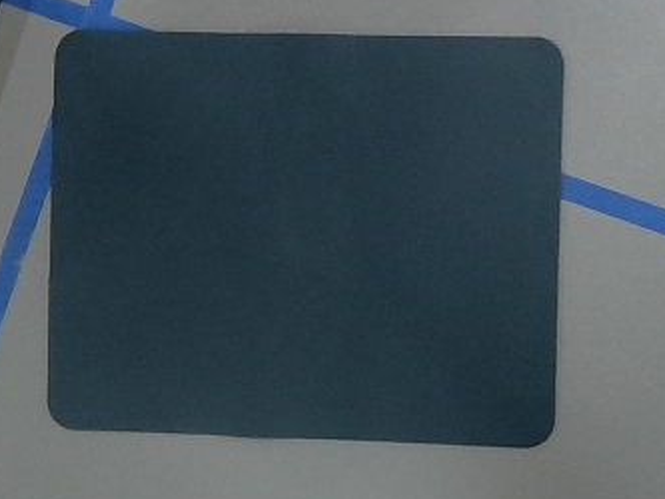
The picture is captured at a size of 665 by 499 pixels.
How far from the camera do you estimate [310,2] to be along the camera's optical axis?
371 millimetres

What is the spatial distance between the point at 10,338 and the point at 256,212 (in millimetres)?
116

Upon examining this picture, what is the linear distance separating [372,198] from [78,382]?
143 mm

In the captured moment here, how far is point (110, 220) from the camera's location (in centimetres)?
39.1

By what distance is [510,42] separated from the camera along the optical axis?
0.359m

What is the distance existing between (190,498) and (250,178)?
134 mm

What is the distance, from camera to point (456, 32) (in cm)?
36.3

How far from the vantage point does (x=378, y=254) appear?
14.78 inches

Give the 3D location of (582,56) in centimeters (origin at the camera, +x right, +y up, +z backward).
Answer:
(10.0, 7.7, -35.6)

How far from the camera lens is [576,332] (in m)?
0.366

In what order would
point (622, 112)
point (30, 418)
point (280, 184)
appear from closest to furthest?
point (622, 112) → point (280, 184) → point (30, 418)

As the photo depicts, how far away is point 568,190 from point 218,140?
144 mm

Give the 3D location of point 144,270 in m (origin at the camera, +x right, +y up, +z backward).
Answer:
(-0.076, -0.008, -0.391)

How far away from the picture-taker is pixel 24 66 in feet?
1.290

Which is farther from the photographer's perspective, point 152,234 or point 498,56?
point 152,234

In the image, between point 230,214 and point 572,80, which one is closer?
point 572,80

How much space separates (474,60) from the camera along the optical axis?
362mm

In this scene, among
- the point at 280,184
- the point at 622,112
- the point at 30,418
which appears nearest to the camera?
the point at 622,112

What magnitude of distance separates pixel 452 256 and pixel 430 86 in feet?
0.227

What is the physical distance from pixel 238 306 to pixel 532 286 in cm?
12.0

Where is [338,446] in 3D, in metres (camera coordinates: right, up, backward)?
(0.003, -0.080, -0.385)

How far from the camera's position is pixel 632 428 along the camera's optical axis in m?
0.366
